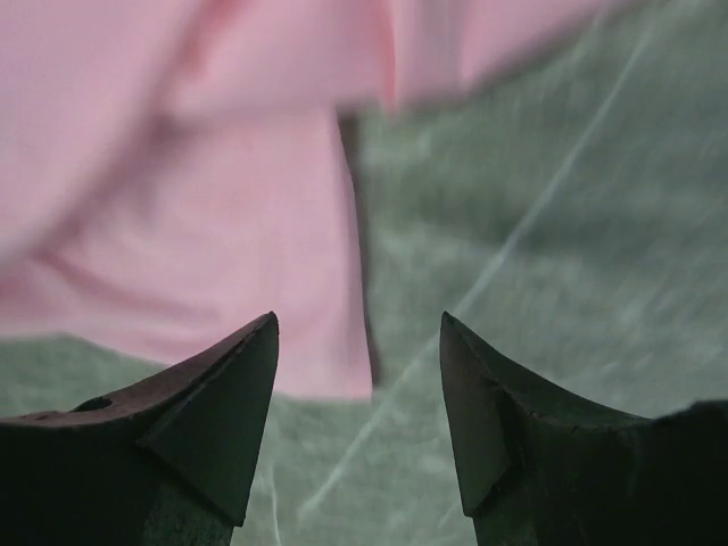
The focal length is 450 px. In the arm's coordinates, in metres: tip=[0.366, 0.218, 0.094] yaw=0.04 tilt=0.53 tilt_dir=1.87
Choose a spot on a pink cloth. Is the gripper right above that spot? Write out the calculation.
Pink cloth: pixel (178, 199)
Spot straight below the gripper: (386, 255)
Error right in the image ~ -0.100 m
Error up in the image ~ 0.027 m
Image right, in the arm's axes = (cos(yaw), sin(yaw)) = (cos(0.04), sin(0.04)) = (0.999, 0.040)
Image up, in the arm's axes = (-sin(yaw), cos(yaw)) = (-0.040, 0.999)
Move = error right * image right + error up * image up = -0.100 * (0.999, 0.040) + 0.027 * (-0.040, 0.999) = (-0.101, 0.023) m
Target = tip + move = (0.366, 0.218) + (-0.101, 0.023) = (0.265, 0.241) m
Length of the move = sqrt((-0.101)**2 + 0.023**2) = 0.104 m
Lined up (within 0.02 m)? 0.104 >= 0.02, so no
